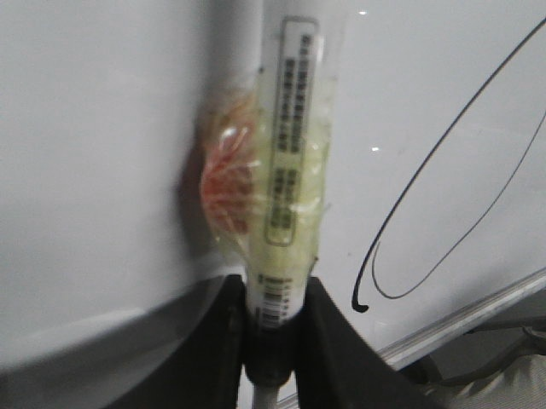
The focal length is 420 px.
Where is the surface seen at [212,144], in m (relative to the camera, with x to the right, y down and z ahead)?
(-0.014, -0.010, 0.096)

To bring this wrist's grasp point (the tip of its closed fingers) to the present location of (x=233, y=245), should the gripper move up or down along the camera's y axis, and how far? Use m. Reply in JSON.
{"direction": "up", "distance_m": 0.019}

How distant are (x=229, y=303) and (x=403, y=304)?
137 mm

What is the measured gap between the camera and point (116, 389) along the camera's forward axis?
0.119m

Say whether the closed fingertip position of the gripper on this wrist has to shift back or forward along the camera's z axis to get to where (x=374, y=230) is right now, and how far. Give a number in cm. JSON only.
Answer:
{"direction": "forward", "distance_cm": 4.4}

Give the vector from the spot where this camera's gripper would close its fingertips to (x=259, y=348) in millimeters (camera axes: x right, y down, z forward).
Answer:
(-3, 5, -17)

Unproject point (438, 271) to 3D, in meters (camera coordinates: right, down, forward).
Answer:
(0.082, 0.042, 0.212)

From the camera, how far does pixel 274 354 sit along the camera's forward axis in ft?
0.325

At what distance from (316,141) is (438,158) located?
0.312 ft

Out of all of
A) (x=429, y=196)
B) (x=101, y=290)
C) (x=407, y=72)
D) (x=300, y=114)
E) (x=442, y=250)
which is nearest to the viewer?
(x=300, y=114)

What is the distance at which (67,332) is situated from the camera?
0.101 metres

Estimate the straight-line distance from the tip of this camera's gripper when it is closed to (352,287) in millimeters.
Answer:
64

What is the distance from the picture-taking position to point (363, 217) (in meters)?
0.152

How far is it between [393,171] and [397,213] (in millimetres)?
22

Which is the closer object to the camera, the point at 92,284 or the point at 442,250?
the point at 92,284

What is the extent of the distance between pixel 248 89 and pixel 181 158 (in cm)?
2.2

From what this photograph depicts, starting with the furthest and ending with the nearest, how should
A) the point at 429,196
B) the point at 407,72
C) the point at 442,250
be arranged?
the point at 442,250
the point at 429,196
the point at 407,72

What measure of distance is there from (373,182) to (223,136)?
6.9 cm

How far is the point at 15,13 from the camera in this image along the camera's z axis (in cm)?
6.7

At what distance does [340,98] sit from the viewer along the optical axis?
117 mm

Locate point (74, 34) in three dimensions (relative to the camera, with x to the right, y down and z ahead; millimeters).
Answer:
(-34, -26, 73)

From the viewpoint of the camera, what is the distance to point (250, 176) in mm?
91

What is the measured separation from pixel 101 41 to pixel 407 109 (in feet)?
0.316

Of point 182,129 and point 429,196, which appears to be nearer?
point 182,129

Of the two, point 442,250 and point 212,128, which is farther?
point 442,250

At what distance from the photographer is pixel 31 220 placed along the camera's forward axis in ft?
0.276

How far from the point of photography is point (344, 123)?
12.3 centimetres
